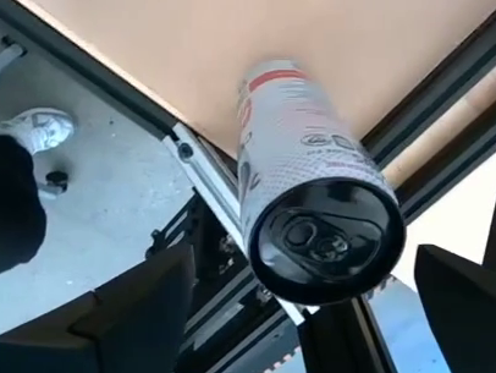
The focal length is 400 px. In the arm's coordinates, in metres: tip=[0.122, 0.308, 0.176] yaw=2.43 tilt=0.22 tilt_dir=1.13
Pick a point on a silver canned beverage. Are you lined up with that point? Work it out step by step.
Silver canned beverage: pixel (323, 228)
Where the gripper would land: (297, 209)
Gap right in the image ≈ 0.009 m
Gap up in the image ≈ -0.007 m
Image right, in the arm's axes = (cos(yaw), sin(yaw)) = (cos(2.43), sin(2.43)) = (-0.757, 0.653)
Image up, in the arm's axes = (-sin(yaw), cos(yaw)) = (-0.653, -0.757)
Move = gap right · image right + gap up · image up = 0.009 · (-0.757, 0.653) + (-0.007) · (-0.653, -0.757) = (-0.002, 0.011) m
Goal = tip + move = (0.122, 0.308) + (-0.002, 0.011) = (0.120, 0.319) m
Distance to move = √((-0.002)² + 0.011²) = 0.011 m
Lined up (within 0.02 m)? 0.011 < 0.02, so yes
